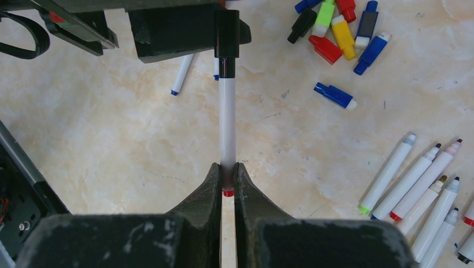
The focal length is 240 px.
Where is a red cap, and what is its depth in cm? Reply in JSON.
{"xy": [326, 48], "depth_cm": 22.4}
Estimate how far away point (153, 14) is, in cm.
15.1
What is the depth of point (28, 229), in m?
0.342
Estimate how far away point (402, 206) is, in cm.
20.8
